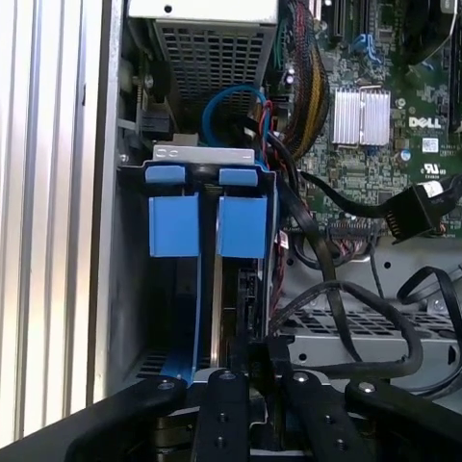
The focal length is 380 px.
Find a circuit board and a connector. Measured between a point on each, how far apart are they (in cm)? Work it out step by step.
Circuit board: at (426, 151), depth ≈ 30.2 cm
Connector: at (409, 216), depth ≈ 11.7 cm
Difference in the image plane ≈ 12.1 cm
Depth difference = 30.2 − 11.7 = 18.5 cm
Total distance = √(difference in the image plane² + depth difference²) = √(12.1² + 18.5²) = 22.1 cm
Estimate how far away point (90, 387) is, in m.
0.15
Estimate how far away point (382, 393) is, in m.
0.10
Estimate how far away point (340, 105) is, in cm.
29.4
